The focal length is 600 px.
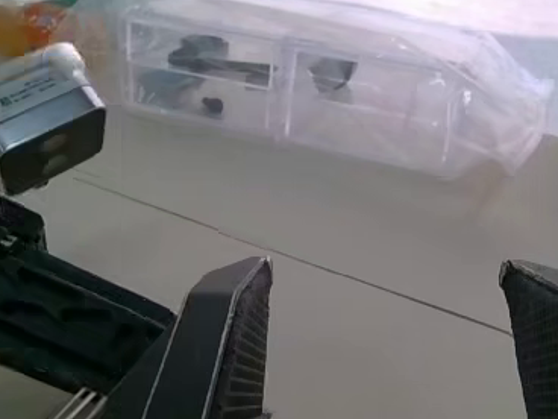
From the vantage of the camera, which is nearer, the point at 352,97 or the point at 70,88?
the point at 70,88

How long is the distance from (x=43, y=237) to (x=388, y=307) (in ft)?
0.593

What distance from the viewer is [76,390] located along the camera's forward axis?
173 mm

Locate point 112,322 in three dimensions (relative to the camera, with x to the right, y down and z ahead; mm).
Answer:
(-48, 33, 172)

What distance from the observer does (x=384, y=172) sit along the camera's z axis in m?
0.480

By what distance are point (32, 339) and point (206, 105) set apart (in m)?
0.380

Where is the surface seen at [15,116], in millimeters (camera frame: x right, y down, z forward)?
(-80, -28, 187)

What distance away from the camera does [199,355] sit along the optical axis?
6.7 centimetres

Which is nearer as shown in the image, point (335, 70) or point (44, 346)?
point (44, 346)

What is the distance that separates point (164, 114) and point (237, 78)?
2.94 inches

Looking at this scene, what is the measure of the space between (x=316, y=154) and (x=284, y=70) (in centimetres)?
7.5

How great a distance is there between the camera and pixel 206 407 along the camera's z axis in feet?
0.198

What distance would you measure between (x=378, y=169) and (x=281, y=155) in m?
0.080

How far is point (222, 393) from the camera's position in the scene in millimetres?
63

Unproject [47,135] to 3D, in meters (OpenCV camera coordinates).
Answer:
(-0.072, -0.023, 0.191)

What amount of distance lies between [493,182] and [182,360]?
453 millimetres

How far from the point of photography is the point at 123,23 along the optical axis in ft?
1.769

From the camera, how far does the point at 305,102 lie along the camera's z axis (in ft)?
1.637

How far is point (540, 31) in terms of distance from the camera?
75.5 cm

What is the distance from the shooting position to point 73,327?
0.561 feet

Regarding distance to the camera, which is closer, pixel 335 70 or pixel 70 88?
pixel 70 88
